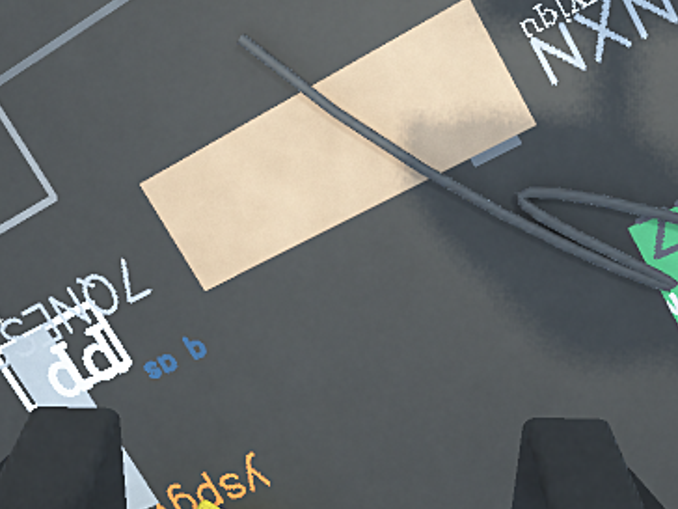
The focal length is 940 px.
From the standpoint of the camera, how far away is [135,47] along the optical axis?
42.3cm

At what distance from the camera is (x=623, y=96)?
377 mm

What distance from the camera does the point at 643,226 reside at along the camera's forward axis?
15.48 inches

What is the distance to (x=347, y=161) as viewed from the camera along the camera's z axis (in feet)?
1.36

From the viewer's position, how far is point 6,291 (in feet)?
1.59

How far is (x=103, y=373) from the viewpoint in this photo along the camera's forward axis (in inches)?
19.23

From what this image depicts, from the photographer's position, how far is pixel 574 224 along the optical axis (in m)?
0.40
